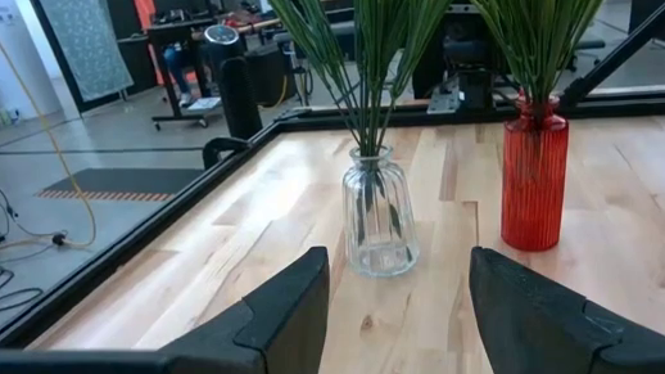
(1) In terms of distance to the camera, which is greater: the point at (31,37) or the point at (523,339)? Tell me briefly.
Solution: Probably the point at (31,37).
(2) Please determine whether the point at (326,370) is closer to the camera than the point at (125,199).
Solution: yes
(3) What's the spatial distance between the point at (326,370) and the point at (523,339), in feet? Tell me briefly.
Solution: Around 0.8 feet.
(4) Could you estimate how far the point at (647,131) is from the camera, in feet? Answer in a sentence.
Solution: The depth is 1.8 feet.
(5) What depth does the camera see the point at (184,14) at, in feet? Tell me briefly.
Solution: Roughly 12.8 feet from the viewpoint.
